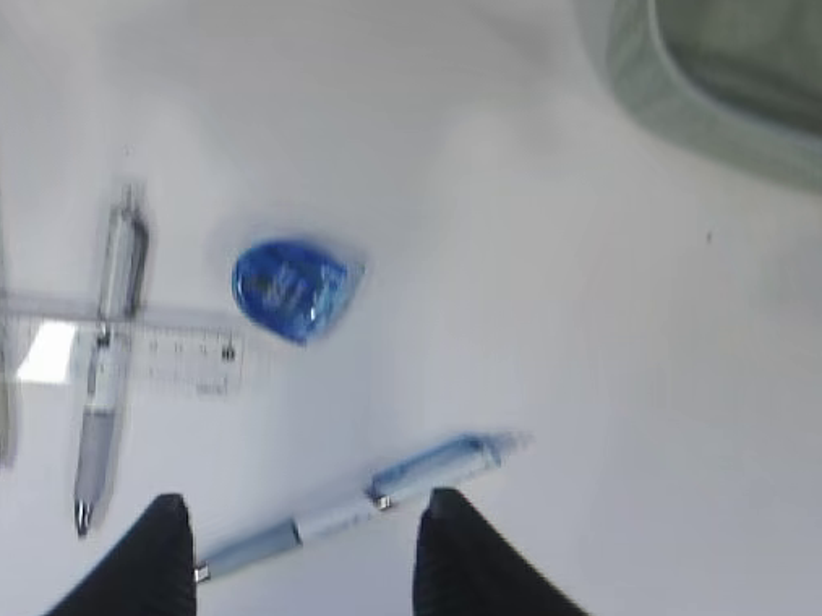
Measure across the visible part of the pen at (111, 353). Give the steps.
True size ~ 14.0 cm
Edge pixels: (86, 533), (134, 191)
Apparent size = sqrt((134 - 86)**2 + (533 - 191)**2) = 345 px
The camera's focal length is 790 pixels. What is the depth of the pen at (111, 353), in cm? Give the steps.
Distance = focal length * true size / apparent size = 790 * 14.0 / 345 = 32.1 cm
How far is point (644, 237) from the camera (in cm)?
29.9
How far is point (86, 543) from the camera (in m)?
0.33
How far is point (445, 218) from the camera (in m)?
0.31
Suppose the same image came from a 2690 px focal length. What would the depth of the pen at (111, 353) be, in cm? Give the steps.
Distance = focal length * true size / apparent size = 2690 * 14.0 / 345 = 109.2 cm
